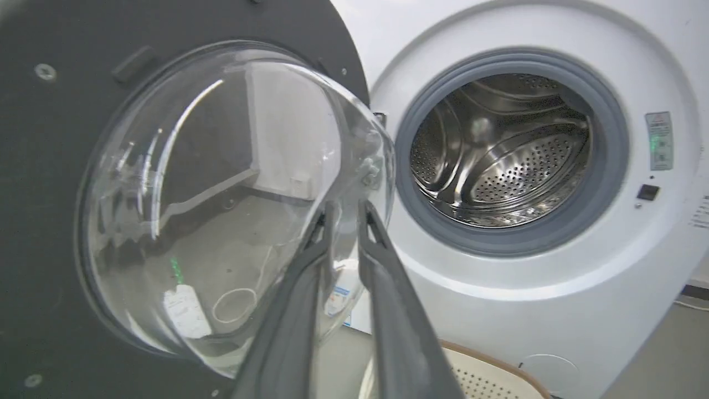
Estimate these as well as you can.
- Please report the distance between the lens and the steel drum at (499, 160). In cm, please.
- About 72.7 cm.
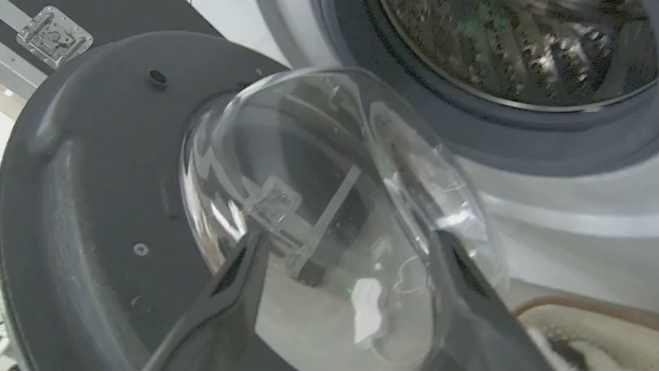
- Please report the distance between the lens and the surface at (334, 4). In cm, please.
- About 42.5 cm.
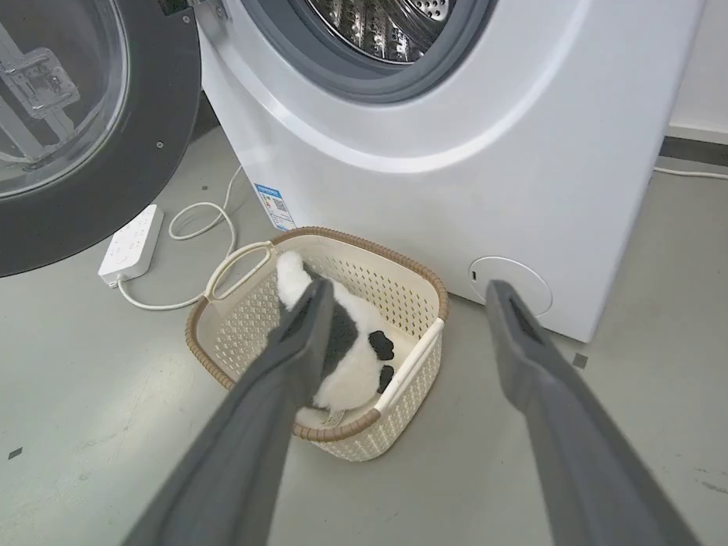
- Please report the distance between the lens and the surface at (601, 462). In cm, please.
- About 5.9 cm.
